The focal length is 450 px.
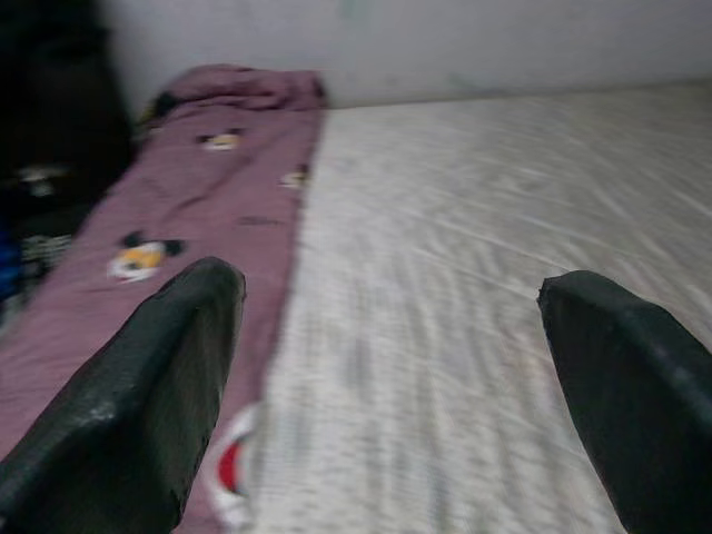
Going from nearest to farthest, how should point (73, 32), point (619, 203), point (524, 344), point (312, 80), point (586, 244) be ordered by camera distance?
point (524, 344)
point (586, 244)
point (619, 203)
point (73, 32)
point (312, 80)

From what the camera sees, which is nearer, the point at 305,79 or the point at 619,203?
the point at 619,203

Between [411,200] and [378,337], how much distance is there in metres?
0.366

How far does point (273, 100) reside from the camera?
1.243 meters

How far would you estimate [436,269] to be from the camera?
2.343ft

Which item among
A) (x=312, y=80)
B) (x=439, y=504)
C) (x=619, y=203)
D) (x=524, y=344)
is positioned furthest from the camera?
(x=312, y=80)

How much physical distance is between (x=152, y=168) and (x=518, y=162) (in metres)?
0.813

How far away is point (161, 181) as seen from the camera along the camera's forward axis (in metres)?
0.970

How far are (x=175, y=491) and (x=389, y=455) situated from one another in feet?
1.459

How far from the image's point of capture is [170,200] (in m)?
0.908

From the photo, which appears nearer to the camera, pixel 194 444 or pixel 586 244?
pixel 194 444

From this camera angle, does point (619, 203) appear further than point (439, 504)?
Yes

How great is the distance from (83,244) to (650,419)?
93.8 centimetres

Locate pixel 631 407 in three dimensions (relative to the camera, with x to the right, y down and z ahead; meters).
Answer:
(0.043, 0.023, 0.071)

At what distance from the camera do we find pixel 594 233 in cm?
76.5

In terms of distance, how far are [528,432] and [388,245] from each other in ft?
1.255

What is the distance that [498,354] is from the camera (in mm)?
572

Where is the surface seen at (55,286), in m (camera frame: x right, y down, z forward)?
(-0.492, 0.038, 0.742)

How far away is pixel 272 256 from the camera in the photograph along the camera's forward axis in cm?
74.7

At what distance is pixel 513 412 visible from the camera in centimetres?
50.6

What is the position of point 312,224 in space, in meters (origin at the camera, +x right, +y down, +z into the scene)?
(-0.082, -0.073, 0.852)

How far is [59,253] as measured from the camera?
1.084 m

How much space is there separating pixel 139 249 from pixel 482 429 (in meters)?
0.632
